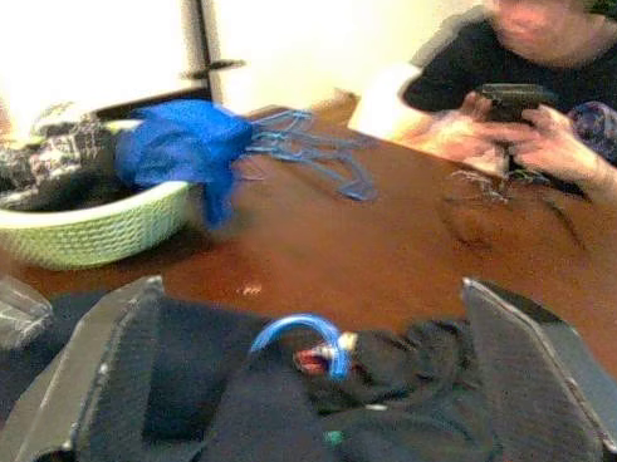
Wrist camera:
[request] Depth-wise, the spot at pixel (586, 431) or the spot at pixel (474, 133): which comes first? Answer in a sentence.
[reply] The spot at pixel (586, 431) is in front.
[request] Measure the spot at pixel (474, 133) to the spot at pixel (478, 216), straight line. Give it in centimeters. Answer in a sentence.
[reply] I get 13.5 centimetres.
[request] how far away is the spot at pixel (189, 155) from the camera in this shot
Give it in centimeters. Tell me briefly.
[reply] 55.0 centimetres.
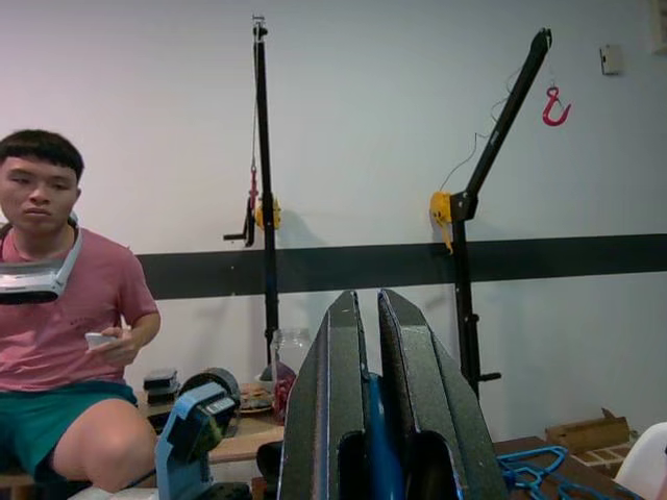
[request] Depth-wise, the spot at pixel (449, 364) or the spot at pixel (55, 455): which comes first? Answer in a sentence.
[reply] The spot at pixel (449, 364) is in front.
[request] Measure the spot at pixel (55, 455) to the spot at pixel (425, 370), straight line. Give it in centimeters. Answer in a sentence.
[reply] I get 111.1 centimetres.
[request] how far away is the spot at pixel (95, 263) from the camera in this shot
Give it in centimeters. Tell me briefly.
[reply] 111.5 centimetres.
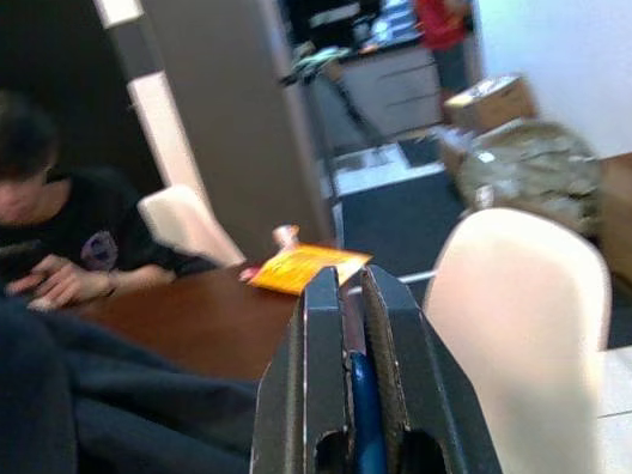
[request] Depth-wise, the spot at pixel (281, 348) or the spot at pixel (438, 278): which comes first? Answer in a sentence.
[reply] The spot at pixel (281, 348) is in front.
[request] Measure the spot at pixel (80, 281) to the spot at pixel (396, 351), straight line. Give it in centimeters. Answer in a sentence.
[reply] I get 85.9 centimetres.
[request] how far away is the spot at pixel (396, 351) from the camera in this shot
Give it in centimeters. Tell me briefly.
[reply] 7.7 centimetres.
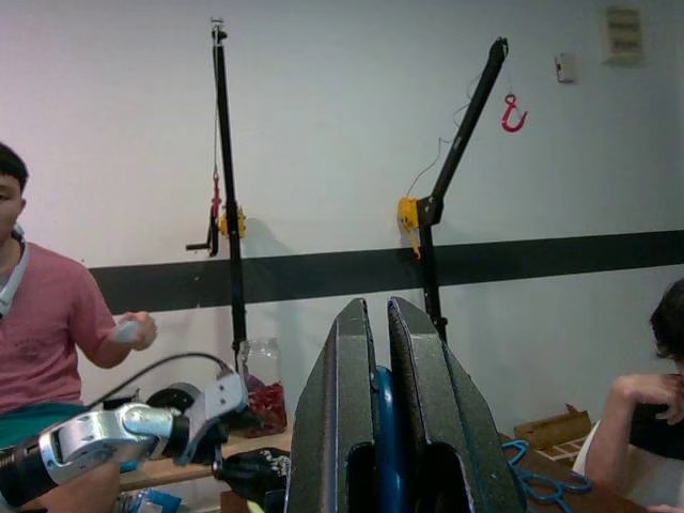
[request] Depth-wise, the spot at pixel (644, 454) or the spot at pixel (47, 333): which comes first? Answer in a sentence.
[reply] The spot at pixel (644, 454) is in front.
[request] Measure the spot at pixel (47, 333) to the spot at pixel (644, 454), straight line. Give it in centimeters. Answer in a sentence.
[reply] I get 135.8 centimetres.
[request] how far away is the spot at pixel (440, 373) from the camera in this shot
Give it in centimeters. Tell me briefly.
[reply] 7.9 centimetres.
